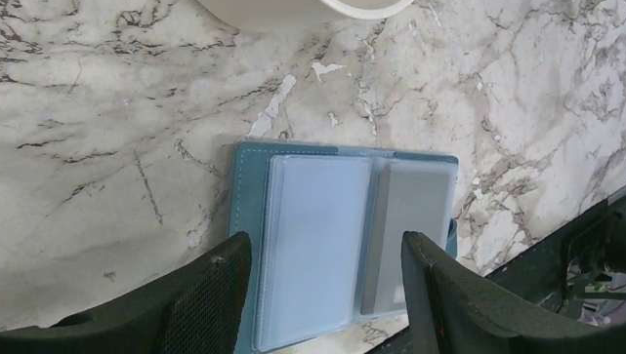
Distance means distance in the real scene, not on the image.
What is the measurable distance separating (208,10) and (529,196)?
297 millimetres

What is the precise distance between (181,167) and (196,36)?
0.175ft

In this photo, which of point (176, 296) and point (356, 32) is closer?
point (176, 296)

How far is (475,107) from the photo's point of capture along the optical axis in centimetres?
28.5

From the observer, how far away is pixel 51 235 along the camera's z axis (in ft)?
0.52

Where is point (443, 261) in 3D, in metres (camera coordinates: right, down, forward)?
(0.034, 0.022, 0.107)

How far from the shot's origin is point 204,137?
0.18 meters

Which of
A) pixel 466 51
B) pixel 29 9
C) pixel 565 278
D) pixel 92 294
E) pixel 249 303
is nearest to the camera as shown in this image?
pixel 29 9

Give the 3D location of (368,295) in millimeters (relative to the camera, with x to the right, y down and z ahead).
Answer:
(32, 68, 239)

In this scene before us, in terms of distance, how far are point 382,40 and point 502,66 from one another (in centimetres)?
11.8

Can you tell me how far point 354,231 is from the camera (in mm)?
225

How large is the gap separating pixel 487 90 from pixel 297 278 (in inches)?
7.47

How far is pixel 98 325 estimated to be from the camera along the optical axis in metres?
0.07

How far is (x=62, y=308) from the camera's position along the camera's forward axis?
16.4cm

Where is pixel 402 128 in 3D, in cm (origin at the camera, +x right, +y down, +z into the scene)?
(5.4, -2.9, 24.8)

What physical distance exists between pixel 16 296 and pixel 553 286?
0.43 metres

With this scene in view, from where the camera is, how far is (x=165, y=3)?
167 millimetres

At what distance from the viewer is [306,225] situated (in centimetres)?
20.5

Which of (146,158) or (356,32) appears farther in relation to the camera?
(356,32)

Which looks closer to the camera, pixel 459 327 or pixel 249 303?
pixel 459 327

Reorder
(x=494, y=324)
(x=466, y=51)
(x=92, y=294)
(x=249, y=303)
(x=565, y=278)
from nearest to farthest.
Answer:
(x=494, y=324) → (x=92, y=294) → (x=249, y=303) → (x=466, y=51) → (x=565, y=278)

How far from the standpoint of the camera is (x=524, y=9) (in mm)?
298

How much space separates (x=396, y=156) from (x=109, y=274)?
0.502ft
